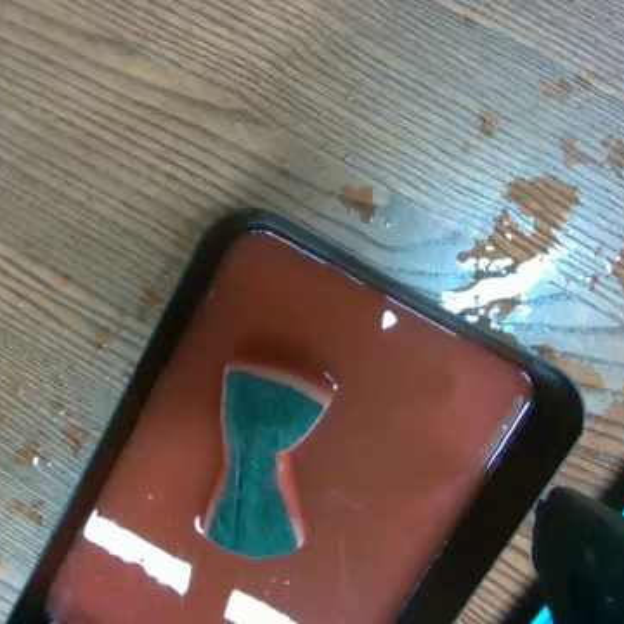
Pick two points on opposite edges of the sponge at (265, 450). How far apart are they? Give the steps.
True size ≈ 9.4 cm
Endpoints: (244, 556), (281, 370)
Apparent size = √((281 - 244)² + (556 - 370)²) = 190 px
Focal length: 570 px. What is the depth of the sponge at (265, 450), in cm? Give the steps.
Depth = focal length · true size / apparent size = 570 · 9.4 / 190 = 28.2 cm
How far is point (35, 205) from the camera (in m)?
0.294
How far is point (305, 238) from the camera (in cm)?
28.1
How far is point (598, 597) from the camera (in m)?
0.080
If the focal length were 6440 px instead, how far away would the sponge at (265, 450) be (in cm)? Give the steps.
Depth = focal length · true size / apparent size = 6440 · 9.4 / 190 = 318.6 cm
